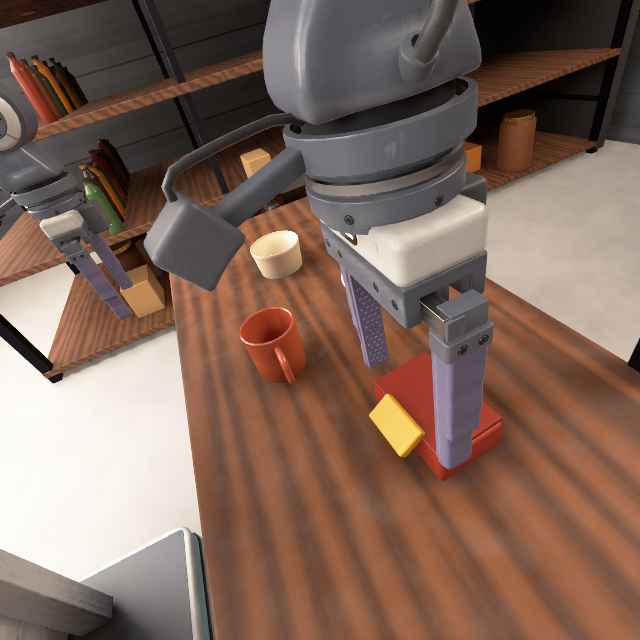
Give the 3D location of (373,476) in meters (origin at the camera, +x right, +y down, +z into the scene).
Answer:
(0.067, 0.195, 0.443)

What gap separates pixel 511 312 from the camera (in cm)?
59.7

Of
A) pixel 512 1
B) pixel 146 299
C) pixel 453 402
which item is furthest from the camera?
pixel 512 1

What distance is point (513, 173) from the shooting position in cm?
257.4

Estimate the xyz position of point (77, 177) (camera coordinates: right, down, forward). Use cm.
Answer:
(-219.4, -128.9, 322.3)

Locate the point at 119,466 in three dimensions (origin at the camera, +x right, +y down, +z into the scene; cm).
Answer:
(-86.0, 62.9, 152.8)

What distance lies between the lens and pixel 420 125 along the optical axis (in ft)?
0.342

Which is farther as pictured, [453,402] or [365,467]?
[365,467]

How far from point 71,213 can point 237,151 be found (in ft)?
7.854

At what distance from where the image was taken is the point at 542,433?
436 millimetres

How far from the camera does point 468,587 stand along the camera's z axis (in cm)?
34.3

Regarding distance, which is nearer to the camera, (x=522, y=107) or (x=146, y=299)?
(x=146, y=299)

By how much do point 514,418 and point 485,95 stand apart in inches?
94.62

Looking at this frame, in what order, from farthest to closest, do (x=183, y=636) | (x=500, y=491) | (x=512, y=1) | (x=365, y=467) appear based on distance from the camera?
(x=512, y=1), (x=183, y=636), (x=365, y=467), (x=500, y=491)

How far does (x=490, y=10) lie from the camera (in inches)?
118.80

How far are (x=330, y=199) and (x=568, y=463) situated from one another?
0.442m

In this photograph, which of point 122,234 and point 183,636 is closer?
point 183,636

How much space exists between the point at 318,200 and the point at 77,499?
1.821m

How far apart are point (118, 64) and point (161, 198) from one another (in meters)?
1.779

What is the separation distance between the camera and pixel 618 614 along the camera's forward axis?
1.006 ft

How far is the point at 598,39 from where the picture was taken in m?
2.407

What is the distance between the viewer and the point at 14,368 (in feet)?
7.519

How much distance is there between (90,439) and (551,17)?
404.5cm
